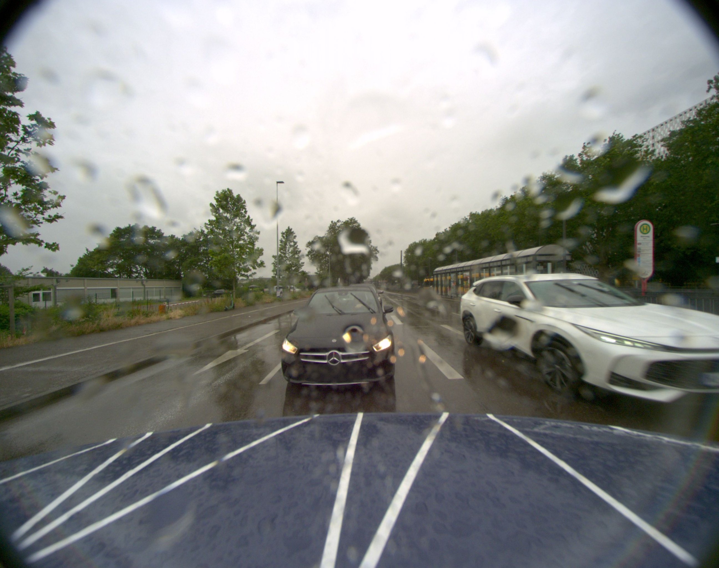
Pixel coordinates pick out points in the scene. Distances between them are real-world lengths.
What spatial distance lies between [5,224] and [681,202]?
4025cm

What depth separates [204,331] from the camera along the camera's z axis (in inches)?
372

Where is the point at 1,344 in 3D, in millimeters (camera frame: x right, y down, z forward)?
(-8848, 1423, 6216)

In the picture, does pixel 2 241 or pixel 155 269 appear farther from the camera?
pixel 155 269

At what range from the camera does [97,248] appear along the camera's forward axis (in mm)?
58019

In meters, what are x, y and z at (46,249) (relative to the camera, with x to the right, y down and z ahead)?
(-9.93, -1.18, 7.97)

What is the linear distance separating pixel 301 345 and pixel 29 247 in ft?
33.4

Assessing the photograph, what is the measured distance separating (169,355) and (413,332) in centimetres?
694

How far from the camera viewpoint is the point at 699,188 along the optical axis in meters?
19.9

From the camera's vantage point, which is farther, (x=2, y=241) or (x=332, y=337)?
(x=2, y=241)

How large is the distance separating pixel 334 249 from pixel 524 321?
54403mm

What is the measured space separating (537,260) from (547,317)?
991 cm

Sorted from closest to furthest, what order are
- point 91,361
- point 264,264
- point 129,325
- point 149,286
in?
point 91,361 < point 129,325 < point 264,264 < point 149,286

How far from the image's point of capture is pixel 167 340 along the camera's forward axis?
25.6 ft

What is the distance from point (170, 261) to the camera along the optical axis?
184 ft

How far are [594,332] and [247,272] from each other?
18858mm

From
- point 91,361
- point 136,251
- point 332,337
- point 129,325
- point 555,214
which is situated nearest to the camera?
point 332,337

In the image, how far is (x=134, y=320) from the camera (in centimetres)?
1164

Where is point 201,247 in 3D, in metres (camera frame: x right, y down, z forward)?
(-35.77, -8.75, 56.71)

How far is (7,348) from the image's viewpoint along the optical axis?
248 inches

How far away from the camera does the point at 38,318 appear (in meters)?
16.2

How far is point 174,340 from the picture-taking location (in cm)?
783

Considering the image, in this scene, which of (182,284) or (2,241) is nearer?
(2,241)
